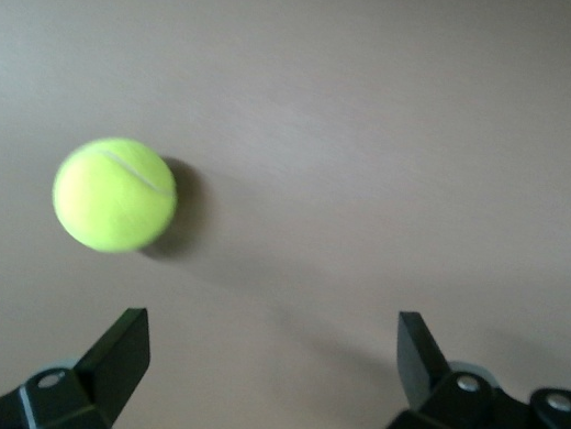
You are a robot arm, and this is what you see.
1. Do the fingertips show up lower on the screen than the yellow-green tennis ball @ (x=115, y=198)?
yes
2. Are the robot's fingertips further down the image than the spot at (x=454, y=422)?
no
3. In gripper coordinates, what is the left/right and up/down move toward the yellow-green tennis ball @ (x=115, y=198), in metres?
0.089 m to the left; 0.035 m up
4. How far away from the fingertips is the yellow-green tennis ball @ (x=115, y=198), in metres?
around 0.117 m
